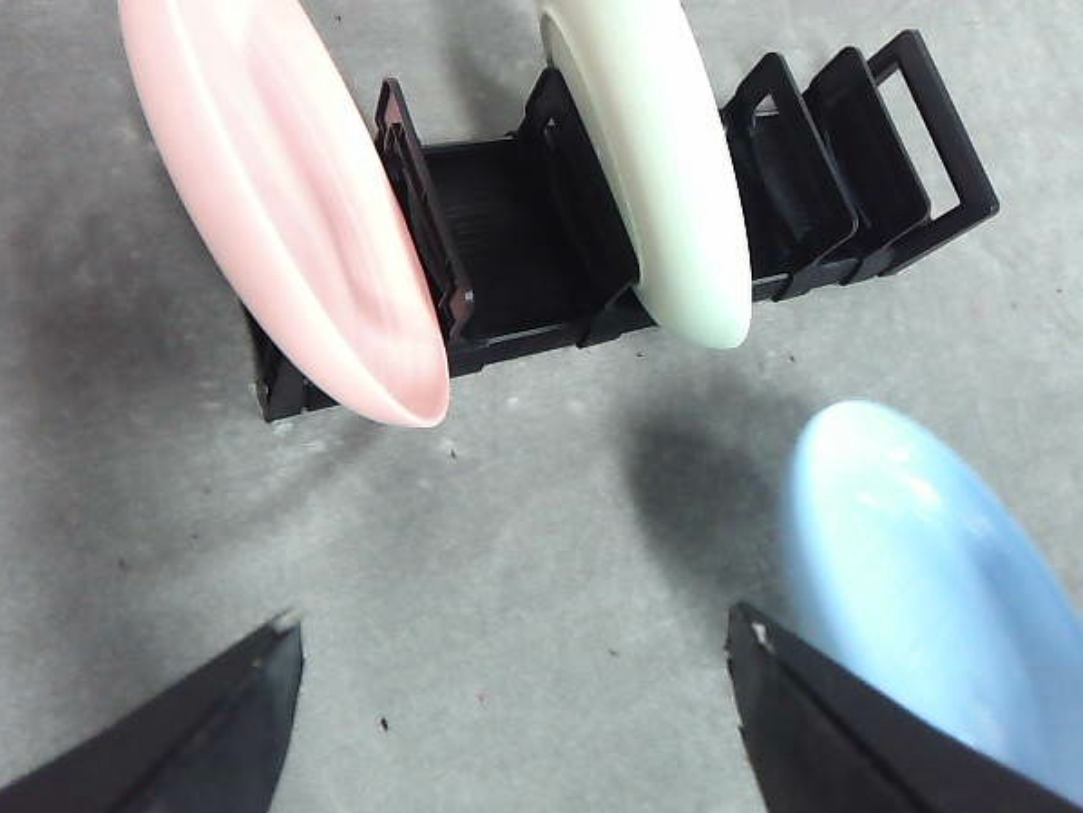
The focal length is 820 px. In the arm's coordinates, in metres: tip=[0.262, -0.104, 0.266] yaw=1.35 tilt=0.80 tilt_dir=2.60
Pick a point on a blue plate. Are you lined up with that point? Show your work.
Blue plate: at (928, 562)
Going straight down, the gripper lands at: (338, 723)
Error right in the image ~ 0.263 m
Error up in the image ~ 0.073 m
Image right, in the arm's axes = (cos(yaw), sin(yaw)) = (cos(1.35), sin(1.35)) = (0.219, 0.976)
Image up, in the arm's axes = (-sin(yaw), cos(yaw)) = (-0.976, 0.219)
Move = error right * image right + error up * image up = 0.263 * (0.219, 0.976) + 0.073 * (-0.976, 0.219) = (-0.014, 0.273) m
Target = tip + move = (0.262, -0.104) + (-0.014, 0.273) = (0.248, 0.169) m
Distance to move = sqrt((-0.014)**2 + 0.273**2) = 0.273 m
Lined up (within 0.02 m)? 0.273 >= 0.02, so no
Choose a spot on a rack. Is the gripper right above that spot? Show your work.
Rack: at (522, 236)
Going straight down, the gripper lands at: (338, 723)
Error right in the image ~ 0.072 m
Error up in the image ~ 0.238 m
Image right, in the arm's axes = (cos(yaw), sin(yaw)) = (cos(1.35), sin(1.35)) = (0.219, 0.976)
Image up, in the arm's axes = (-sin(yaw), cos(yaw)) = (-0.976, 0.219)
Move = error right * image right + error up * image up = 0.072 * (0.219, 0.976) + 0.238 * (-0.976, 0.219) = (-0.217, 0.122) m
Target = tip + move = (0.262, -0.104) + (-0.217, 0.122) = (0.045, 0.018) m
Distance to move = sqrt((-0.217)**2 + 0.122**2) = 0.249 m
Lined up (within 0.02 m)? 0.249 >= 0.02, so no
